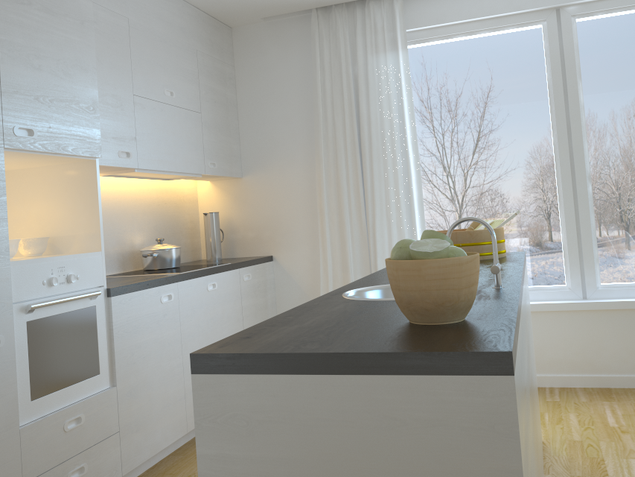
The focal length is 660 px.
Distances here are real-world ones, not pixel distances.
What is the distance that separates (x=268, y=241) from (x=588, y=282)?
2.22 metres

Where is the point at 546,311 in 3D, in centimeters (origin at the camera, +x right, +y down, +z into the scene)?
(148, 47, 436)

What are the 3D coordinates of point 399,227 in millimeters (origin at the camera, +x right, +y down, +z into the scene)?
(558, -75, 4516)

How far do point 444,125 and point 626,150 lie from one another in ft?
3.83

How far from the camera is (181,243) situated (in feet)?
15.8

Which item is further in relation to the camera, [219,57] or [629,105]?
[219,57]

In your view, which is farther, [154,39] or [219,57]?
[219,57]

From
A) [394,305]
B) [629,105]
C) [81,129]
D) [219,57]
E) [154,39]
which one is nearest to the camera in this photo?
[394,305]

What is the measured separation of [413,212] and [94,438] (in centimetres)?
251

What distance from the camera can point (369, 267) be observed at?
4603 mm

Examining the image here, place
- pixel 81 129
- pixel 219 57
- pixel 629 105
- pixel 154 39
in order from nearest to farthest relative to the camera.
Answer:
pixel 81 129
pixel 154 39
pixel 629 105
pixel 219 57

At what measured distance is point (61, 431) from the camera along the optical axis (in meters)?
2.68

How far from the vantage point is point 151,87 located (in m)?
3.81

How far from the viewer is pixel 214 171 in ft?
14.9

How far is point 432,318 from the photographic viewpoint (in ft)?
4.61

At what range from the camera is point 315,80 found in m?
4.68

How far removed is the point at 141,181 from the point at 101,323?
1.58 m

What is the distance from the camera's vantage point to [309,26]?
474 centimetres

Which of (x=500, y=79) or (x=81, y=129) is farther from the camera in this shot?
(x=500, y=79)

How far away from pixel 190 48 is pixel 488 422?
371 cm

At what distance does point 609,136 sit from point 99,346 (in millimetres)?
3343

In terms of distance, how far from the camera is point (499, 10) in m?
4.33

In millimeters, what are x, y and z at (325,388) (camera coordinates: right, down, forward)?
(14, 270, 1212)
